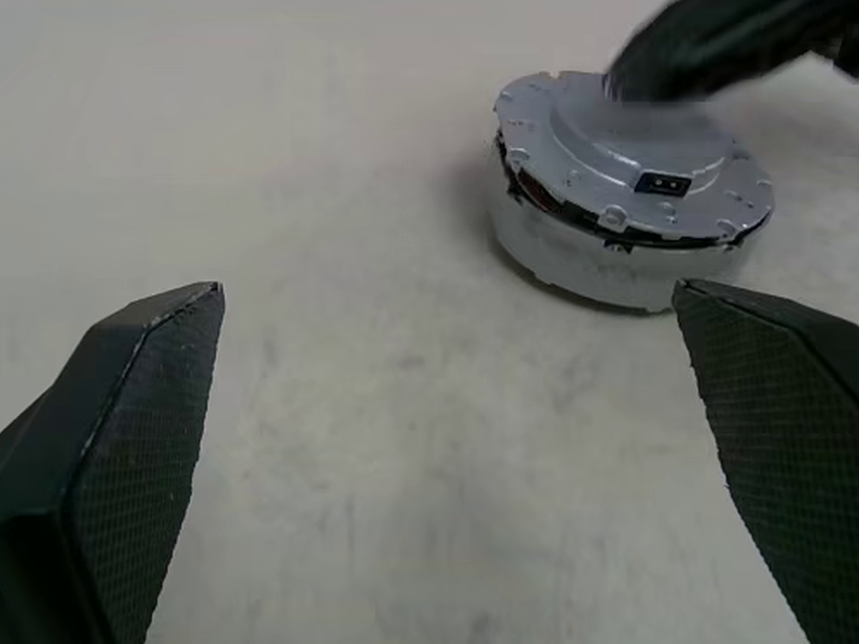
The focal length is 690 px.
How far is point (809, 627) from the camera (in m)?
0.072
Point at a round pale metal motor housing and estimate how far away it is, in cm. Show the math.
Location: (621, 201)
Edge pixels: (490, 153), (755, 238)
Span in the image = √((755 − 490)² + (238 − 153)²) = 278 px
Real span ≈ 8.0 cm
Depth = focal length × real span / span in the image = 690 × 8.0 / 278 = 19.9 cm
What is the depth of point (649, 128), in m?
0.207
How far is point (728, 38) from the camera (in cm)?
17.9
